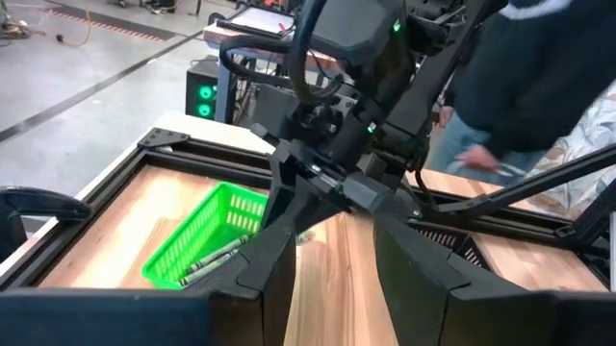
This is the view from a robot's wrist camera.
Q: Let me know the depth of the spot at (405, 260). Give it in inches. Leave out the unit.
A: 3.1
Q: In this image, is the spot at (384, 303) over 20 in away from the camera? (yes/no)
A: no
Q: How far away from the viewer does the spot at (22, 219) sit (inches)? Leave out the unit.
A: 12.8
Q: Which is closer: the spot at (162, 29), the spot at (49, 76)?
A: spot at (49, 76)
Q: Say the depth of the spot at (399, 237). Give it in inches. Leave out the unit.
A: 3.3
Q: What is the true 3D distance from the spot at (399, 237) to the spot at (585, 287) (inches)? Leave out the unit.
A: 22.3
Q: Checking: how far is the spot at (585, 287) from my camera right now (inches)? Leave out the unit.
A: 18.3
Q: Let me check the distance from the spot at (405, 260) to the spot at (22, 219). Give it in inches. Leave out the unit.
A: 16.1
